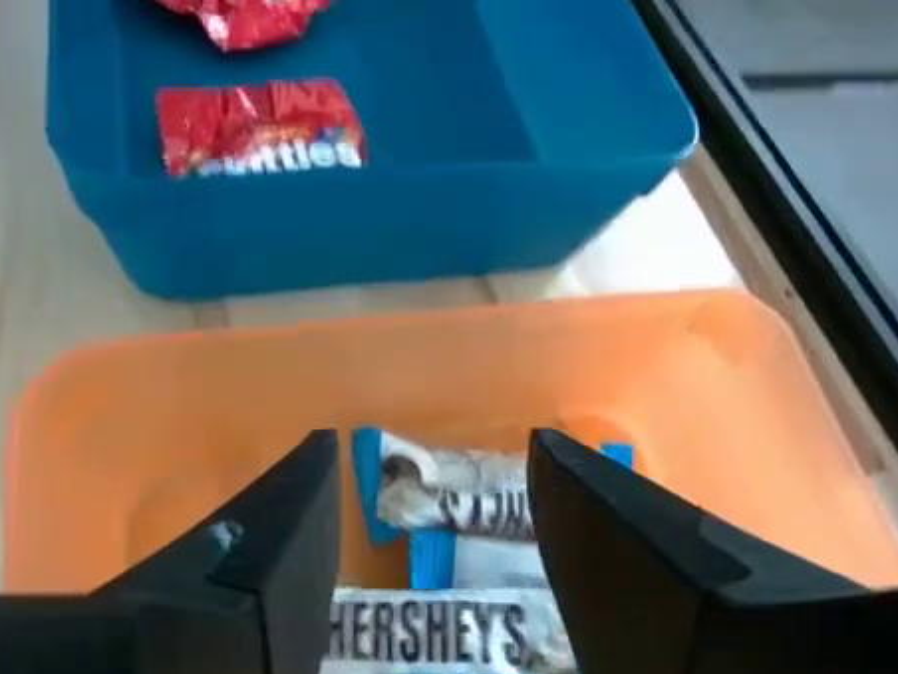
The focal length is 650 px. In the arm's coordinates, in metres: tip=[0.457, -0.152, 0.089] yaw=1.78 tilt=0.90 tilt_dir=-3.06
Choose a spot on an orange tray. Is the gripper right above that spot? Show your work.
Orange tray: pixel (161, 416)
Where the gripper would land: (378, 571)
Offset right in the picture ≈ -0.060 m
Offset up in the picture ≈ 0.027 m
Picture right, in the arm's axes = (cos(yaw), sin(yaw)) = (cos(1.78), sin(1.78)) = (-0.208, 0.978)
Picture up, in the arm's axes = (-sin(yaw), cos(yaw)) = (-0.978, -0.208)
Move = offset right × picture right + offset up × picture up = -0.060 × (-0.208, 0.978) + 0.027 × (-0.978, -0.208) = (-0.014, -0.064) m
New position = tip + move = (0.457, -0.152) + (-0.014, -0.064) = (0.443, -0.216) m
Distance to move = √((-0.014)² + (-0.064)²) = 0.066 m
Lined up (within 0.02 m)? 0.066 ≥ 0.02, so no
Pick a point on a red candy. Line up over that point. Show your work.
Red candy: pixel (277, 128)
Where the gripper would land: (378, 571)
Offset right in the picture ≈ -0.043 m
Offset up in the picture ≈ 0.149 m
Picture right, in the arm's axes = (cos(yaw), sin(yaw)) = (cos(1.78), sin(1.78)) = (-0.208, 0.978)
Picture up, in the arm's axes = (-sin(yaw), cos(yaw)) = (-0.978, -0.208)
Move = offset right × picture right + offset up × picture up = -0.043 × (-0.208, 0.978) + 0.149 × (-0.978, -0.208) = (-0.137, -0.073) m
New position = tip + move = (0.457, -0.152) + (-0.137, -0.073) = (0.320, -0.225) m
Distance to move = √((-0.137)² + (-0.073)²) = 0.155 m
Lined up already (within 0.02 m)? 0.155 ≥ 0.02, so no
